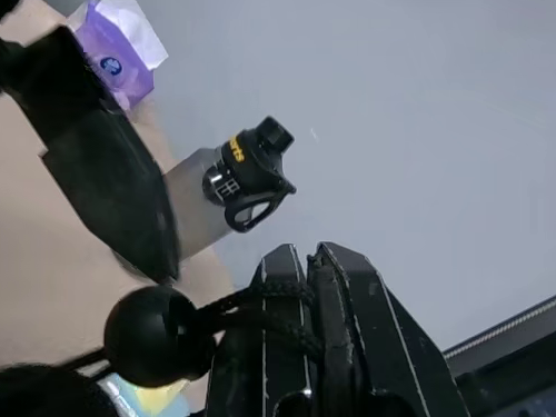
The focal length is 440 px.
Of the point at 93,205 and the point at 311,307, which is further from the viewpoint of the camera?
the point at 93,205

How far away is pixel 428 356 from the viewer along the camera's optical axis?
0.066m

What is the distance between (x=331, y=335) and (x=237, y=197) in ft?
1.143

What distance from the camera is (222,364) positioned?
6.6cm

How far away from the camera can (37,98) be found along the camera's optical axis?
12.5 centimetres

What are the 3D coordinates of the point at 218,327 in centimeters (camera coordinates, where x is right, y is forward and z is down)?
(-1.1, 7.8, 2.1)

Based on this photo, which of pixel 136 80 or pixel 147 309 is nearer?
pixel 147 309

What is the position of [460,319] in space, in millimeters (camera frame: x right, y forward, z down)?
(278, 678, 169)

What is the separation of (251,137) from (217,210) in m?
0.077

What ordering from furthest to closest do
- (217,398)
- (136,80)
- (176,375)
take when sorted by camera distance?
(136,80)
(176,375)
(217,398)

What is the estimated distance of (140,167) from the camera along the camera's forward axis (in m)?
0.121

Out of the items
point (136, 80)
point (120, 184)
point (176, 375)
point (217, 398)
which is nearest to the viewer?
point (217, 398)

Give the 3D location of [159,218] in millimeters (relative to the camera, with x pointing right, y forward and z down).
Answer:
(-33, 121, 3)

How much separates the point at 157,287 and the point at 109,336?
0.013 m

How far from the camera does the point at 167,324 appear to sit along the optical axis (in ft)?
0.259

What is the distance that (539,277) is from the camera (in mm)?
649

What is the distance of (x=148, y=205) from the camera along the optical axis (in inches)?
4.75

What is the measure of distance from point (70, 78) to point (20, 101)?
1.8cm

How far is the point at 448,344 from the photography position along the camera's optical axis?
682mm

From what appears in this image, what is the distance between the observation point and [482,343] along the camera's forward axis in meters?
0.638

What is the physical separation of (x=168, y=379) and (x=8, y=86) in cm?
10.0

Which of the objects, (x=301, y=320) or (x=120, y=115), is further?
(x=120, y=115)

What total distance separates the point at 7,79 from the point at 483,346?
676mm
